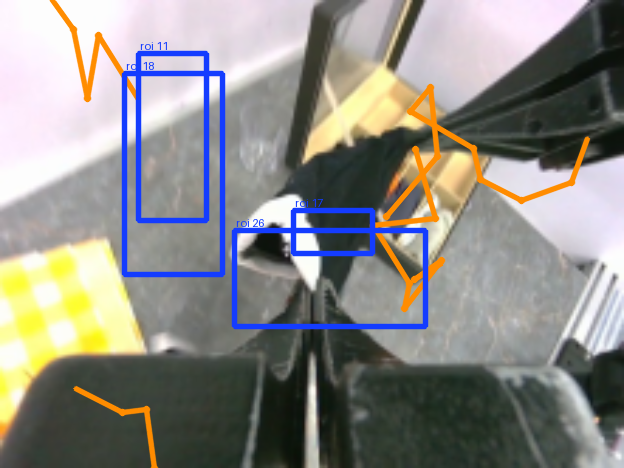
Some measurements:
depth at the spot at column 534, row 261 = 0.712 m
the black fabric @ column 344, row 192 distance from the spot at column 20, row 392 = 0.457 m
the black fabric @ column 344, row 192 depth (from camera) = 0.162 m
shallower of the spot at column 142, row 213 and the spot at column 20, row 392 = The spot at column 20, row 392
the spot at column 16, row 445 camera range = 0.030 m
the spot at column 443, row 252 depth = 0.658 m
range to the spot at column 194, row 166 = 0.591 m
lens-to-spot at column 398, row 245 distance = 0.578 m
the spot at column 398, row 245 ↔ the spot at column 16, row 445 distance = 0.568 m
